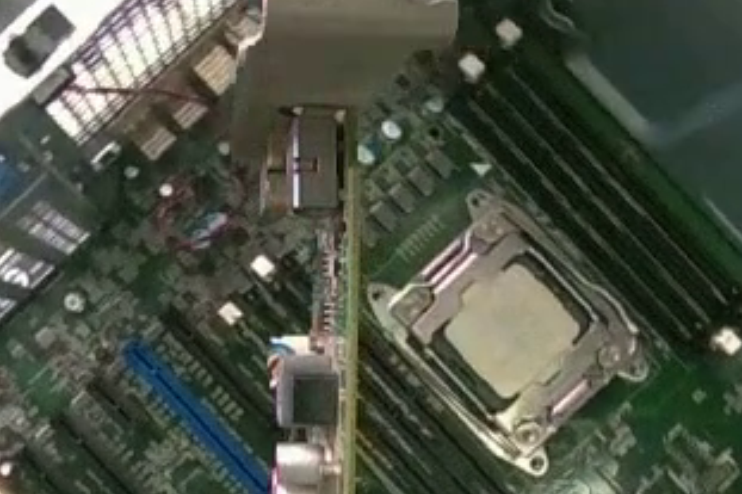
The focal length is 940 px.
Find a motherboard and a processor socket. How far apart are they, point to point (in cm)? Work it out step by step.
Motherboard: at (585, 385), depth ≈ 37.7 cm
Processor socket: at (511, 332), depth ≈ 37.5 cm
Offset in the image plane ≈ 3.7 cm
Depth offset = 37.7 − 37.5 = 0.2 cm
Distance = √(offset in the image plane² + depth offset²) = √(3.7² + 0.2²) = 3.7 cm
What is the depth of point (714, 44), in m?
0.291
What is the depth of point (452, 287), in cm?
37.9
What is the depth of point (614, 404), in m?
0.381
